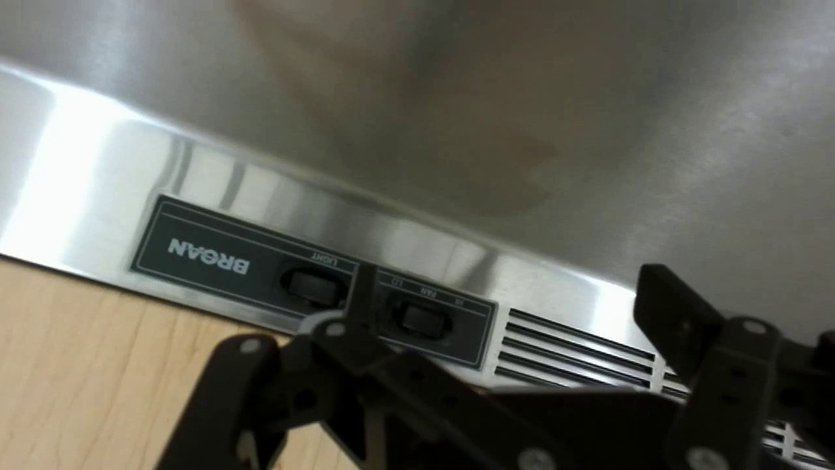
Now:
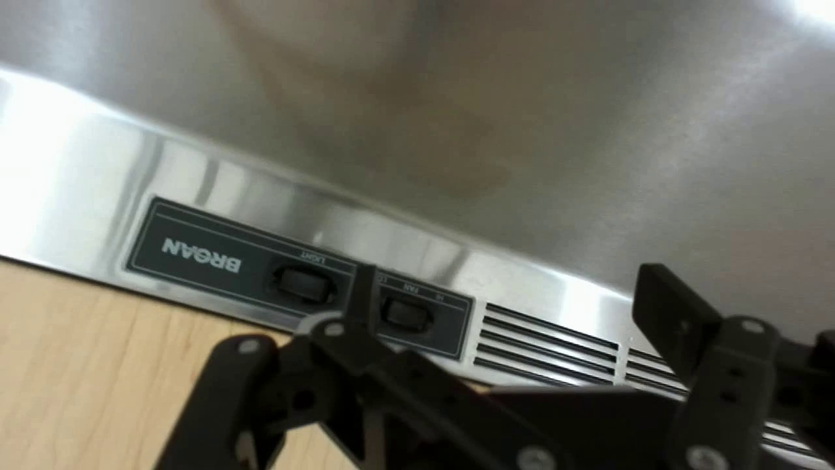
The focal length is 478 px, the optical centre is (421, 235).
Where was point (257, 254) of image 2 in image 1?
[266, 255]
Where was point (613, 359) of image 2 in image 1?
[649, 371]
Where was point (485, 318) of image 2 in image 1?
[508, 325]
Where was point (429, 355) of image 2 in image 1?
[443, 362]
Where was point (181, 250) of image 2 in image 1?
[188, 251]
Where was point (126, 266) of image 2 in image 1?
[131, 267]
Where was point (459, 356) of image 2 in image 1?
[479, 365]
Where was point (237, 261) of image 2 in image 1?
[245, 262]
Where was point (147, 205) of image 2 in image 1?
[154, 205]
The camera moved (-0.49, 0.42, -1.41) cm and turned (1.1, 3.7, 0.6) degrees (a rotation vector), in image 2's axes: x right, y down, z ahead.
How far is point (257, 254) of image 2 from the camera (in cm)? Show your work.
Match in image 1: (266, 255)
Lens distortion: small
With the camera's turn undone = (266, 255) rotated by (-1.1, -3.7, -0.6) degrees = (231, 267)
Disparity in x = 231 - 257 = -26 px
Pixels from centre = 231 - 421 = -190 px
Depth = (focal length * move right - pixels from centre * move ahead) / disparity = (478 * (-0.49) - (-190) * (-1.41)) / (-26) = (-234.22 - 267.9) / (-26) = -502.12 / (-26) = 19.3 cm
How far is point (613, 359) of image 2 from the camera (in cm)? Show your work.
Match in image 1: (649, 371)
Lens distortion: small
With the camera's turn undone = (649, 371) rotated by (-1.1, -3.7, -0.6) degrees = (615, 375)
Disparity in y = 375 - 359 = 16 px
Pixels from centre = 375 - 235 = 140 px
Depth = (focal length * move down - pixels from centre * move ahead) / disparity = (478 * 0.42 - 140 * (-1.41)) / 16 = (200.76 - (-197.4)) / 16 = 398.16 / 16 = 24.9 cm
